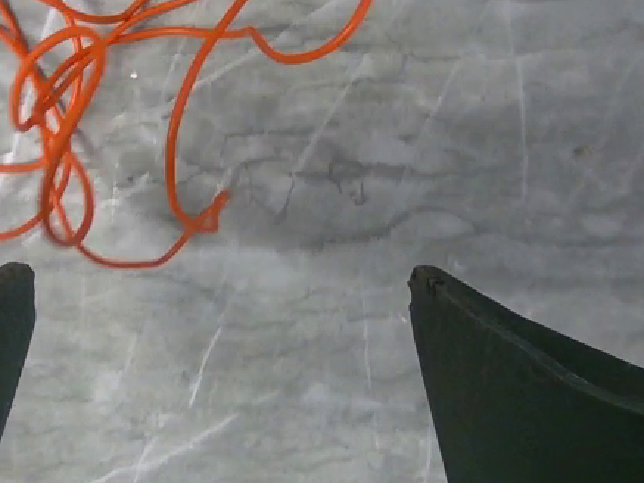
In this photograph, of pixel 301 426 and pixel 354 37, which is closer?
pixel 354 37

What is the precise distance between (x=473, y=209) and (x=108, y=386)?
0.406 feet

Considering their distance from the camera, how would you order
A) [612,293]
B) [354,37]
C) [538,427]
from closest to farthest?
[538,427] < [354,37] < [612,293]

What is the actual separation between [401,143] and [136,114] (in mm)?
70

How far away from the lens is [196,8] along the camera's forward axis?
0.499 feet

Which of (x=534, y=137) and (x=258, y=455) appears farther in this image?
(x=258, y=455)

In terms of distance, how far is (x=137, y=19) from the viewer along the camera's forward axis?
0.154 m

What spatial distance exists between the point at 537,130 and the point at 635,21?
31 millimetres

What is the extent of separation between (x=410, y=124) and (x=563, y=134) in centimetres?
3.7

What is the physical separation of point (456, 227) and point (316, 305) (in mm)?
44

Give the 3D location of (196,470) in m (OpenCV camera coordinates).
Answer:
(-0.042, 0.075, 0.212)

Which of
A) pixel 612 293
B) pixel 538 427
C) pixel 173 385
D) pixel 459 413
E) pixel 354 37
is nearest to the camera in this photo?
pixel 538 427

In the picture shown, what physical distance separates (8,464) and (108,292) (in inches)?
3.30

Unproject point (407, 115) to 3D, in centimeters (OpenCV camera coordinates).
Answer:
(2.1, -3.2, 16.1)

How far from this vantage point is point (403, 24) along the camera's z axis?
0.499 feet

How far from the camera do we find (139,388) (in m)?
0.200

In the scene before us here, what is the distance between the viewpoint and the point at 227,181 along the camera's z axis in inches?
6.70

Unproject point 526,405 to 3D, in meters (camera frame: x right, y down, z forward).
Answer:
(0.027, 0.022, 0.093)

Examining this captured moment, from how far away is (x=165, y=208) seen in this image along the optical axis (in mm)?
174

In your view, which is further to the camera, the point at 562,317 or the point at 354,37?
the point at 562,317

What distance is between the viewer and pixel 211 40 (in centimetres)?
15.5

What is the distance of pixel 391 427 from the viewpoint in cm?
20.0

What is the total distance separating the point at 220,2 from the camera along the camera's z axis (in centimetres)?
15.1
